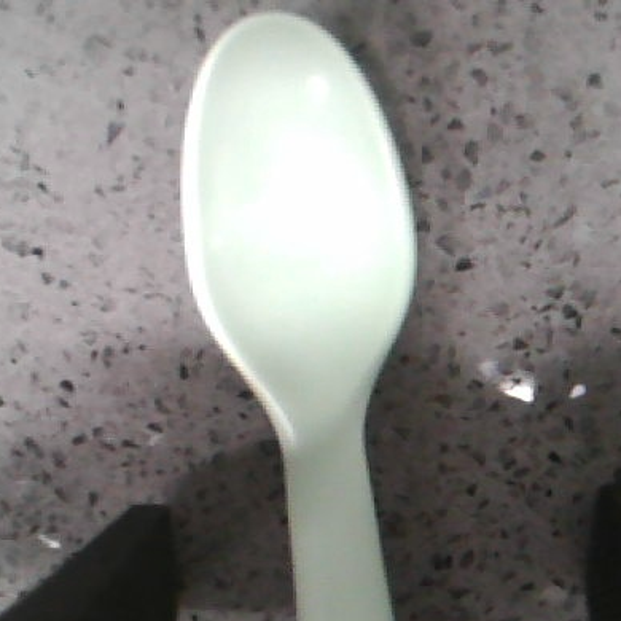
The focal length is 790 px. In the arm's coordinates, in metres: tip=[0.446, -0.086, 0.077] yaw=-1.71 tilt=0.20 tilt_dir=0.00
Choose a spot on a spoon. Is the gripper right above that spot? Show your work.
Spoon: pixel (295, 206)
Where the gripper would land: (381, 544)
Gap right in the image ≈ -0.012 m
Gap up in the image ≈ 0.052 m
Image right, in the arm's axes = (cos(yaw), sin(yaw)) = (cos(-1.71), sin(-1.71)) = (-0.139, -0.990)
Image up, in the arm's axes = (-sin(yaw), cos(yaw)) = (0.990, -0.139)
Move = gap right * image right + gap up * image up = -0.012 * (-0.139, -0.990) + 0.052 * (0.990, -0.139) = (0.053, 0.005) m
New position = tip + move = (0.446, -0.086) + (0.053, 0.005) = (0.499, -0.081) m
Distance to move = sqrt(0.053^2 + 0.005^2) = 0.053 m
Lined up (within 0.02 m)? 0.053 >= 0.02, so no
